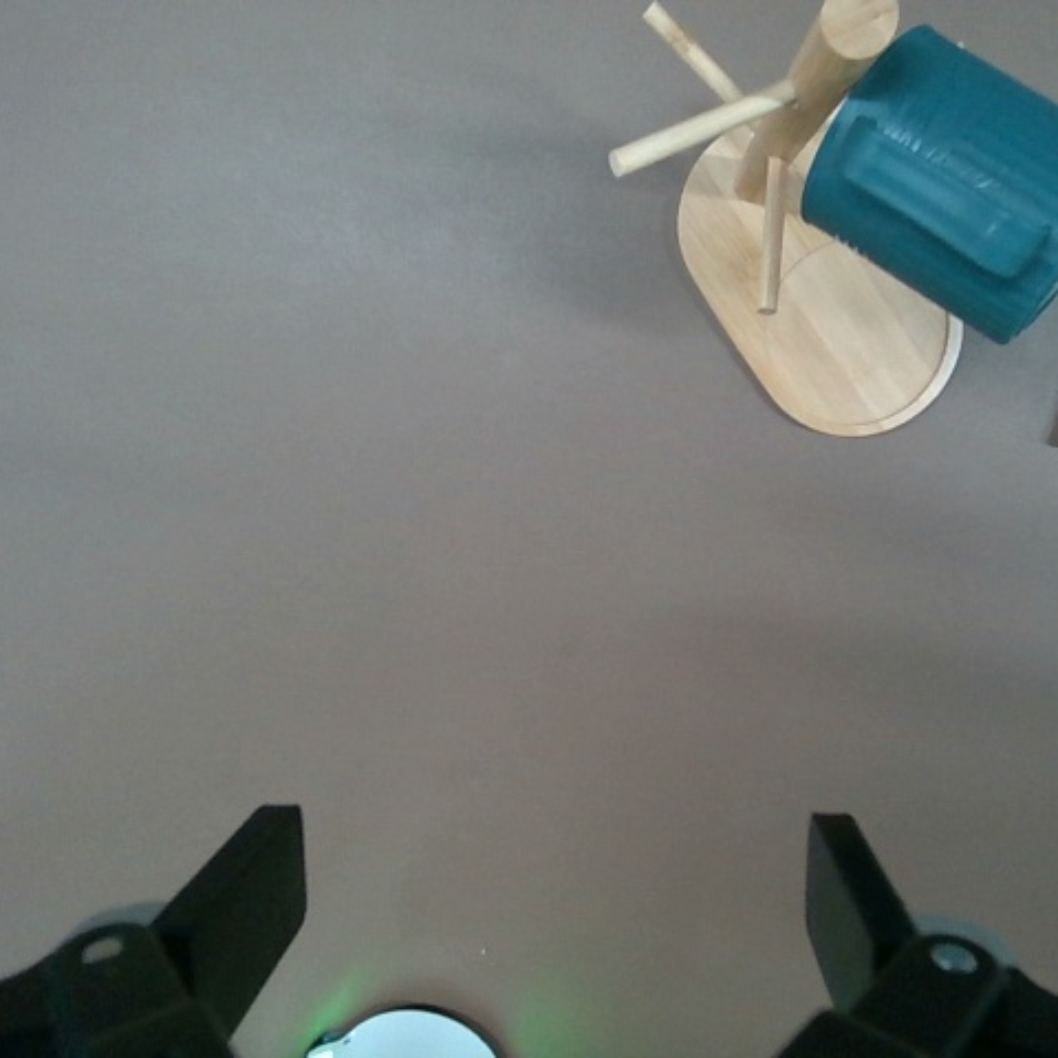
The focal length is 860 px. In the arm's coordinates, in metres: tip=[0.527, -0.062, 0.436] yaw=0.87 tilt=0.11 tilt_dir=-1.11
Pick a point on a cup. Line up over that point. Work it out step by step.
Cup: at (957, 177)
Spot straight below the gripper: (622, 511)
Gap right in the image ≈ 0.124 m
Gap up in the image ≈ 0.154 m
Image right, in the arm's axes = (cos(yaw), sin(yaw)) = (cos(0.87), sin(0.87)) = (0.645, 0.764)
Image up, in the arm's axes = (-sin(yaw), cos(yaw)) = (-0.764, 0.645)
Move = gap right · image right + gap up · image up = 0.124 · (0.645, 0.764) + 0.154 · (-0.764, 0.645) = (-0.038, 0.194) m
Target = tip + move = (0.527, -0.062) + (-0.038, 0.194) = (0.489, 0.132) m
Length of the move = √((-0.038)² + 0.194²) = 0.198 m
Lined up to begin with (within 0.02 m)? 0.198 ≥ 0.02, so no
